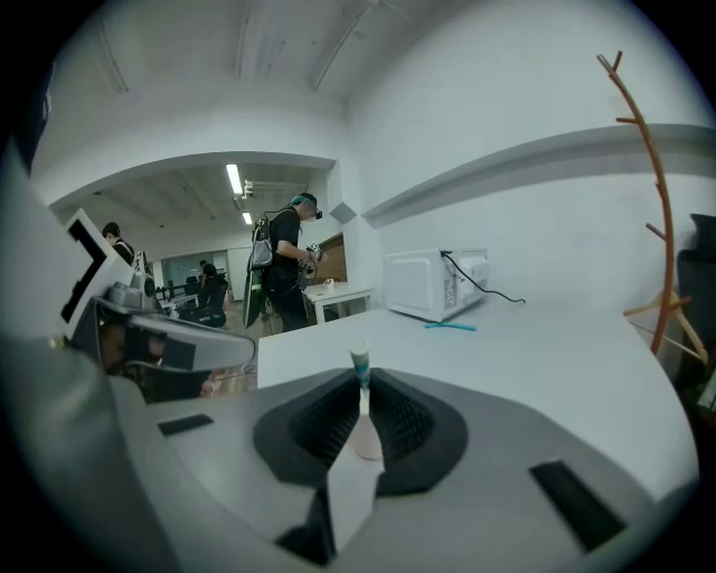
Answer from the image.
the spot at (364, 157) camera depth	144.1 cm
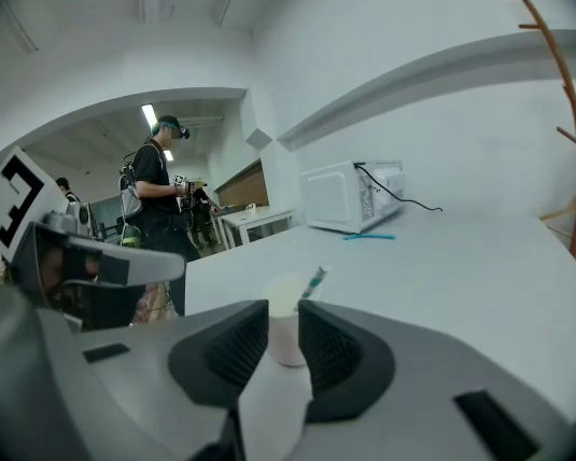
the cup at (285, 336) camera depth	15.7 cm
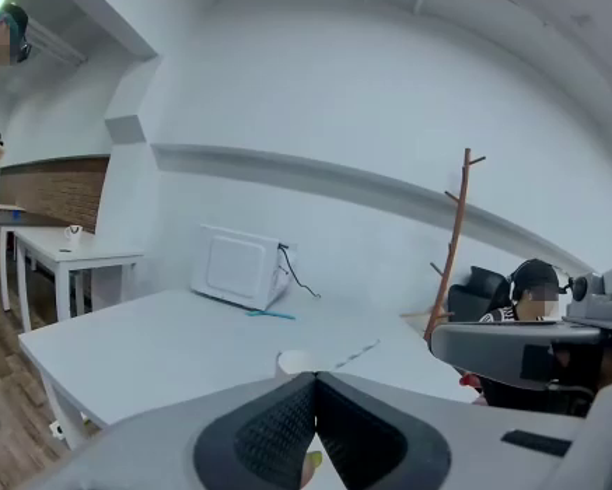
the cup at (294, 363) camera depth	28.2 cm
